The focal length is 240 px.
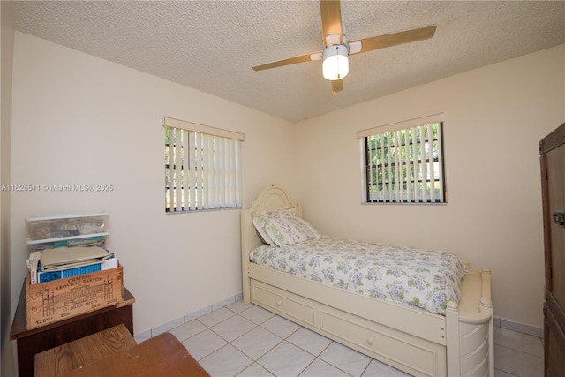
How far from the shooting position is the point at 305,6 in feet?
4.77

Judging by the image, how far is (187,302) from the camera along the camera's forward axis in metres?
2.43

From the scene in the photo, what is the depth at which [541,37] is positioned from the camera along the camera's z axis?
72.1 inches

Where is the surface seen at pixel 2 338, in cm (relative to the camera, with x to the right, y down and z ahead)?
(-139, 75, 117)

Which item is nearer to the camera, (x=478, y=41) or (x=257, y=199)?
(x=478, y=41)

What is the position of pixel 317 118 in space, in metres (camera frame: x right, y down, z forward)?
(0.52, -1.04, 3.51)

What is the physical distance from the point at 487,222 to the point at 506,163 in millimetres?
559

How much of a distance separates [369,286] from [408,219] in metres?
1.20

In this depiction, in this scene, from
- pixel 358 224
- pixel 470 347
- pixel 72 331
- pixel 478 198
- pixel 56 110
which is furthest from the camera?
pixel 358 224

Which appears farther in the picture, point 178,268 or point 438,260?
point 178,268

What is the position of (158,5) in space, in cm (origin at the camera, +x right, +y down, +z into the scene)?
(-75, -111, 143)

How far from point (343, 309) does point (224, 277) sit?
1.43 metres

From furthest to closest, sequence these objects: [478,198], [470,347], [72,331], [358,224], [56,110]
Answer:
[358,224] → [478,198] → [56,110] → [470,347] → [72,331]

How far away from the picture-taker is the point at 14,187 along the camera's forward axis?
1561 millimetres

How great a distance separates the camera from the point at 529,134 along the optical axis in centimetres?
206

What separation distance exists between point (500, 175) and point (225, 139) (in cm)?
283

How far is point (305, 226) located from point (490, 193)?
190 centimetres

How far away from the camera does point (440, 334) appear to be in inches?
58.6

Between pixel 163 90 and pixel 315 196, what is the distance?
2323 millimetres

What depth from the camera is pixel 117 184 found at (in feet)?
6.59

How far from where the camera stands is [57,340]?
1.12 m

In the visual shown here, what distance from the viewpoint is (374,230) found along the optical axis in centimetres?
291
